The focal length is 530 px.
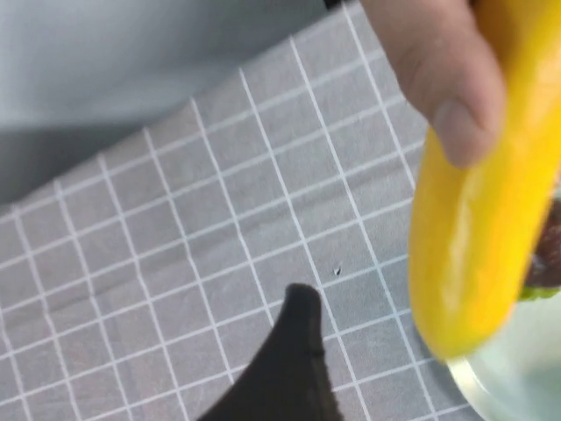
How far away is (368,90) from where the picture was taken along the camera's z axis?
17.07 inches

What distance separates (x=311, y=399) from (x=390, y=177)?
0.373 m

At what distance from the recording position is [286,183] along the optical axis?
1.468 feet

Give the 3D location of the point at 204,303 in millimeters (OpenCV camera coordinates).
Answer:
(-63, 70, 459)

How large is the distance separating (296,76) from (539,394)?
1.007 feet

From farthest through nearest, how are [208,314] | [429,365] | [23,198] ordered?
[23,198] → [208,314] → [429,365]

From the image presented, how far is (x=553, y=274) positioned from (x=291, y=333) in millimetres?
309

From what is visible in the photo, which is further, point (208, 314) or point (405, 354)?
point (208, 314)

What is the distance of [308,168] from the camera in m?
0.443

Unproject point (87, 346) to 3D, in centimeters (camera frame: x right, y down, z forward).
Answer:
(-17.2, 11.2, 48.5)

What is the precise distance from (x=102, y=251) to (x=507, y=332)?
0.346m

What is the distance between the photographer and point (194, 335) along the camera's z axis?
1.507 ft

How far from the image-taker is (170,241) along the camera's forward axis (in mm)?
471

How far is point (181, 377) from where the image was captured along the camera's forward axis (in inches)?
18.08

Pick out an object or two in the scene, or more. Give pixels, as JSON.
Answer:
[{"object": "banana", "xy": [473, 220]}]

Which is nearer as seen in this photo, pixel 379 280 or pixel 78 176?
pixel 379 280

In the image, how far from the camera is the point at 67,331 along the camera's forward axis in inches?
19.34

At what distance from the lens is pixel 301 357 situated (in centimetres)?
8.0
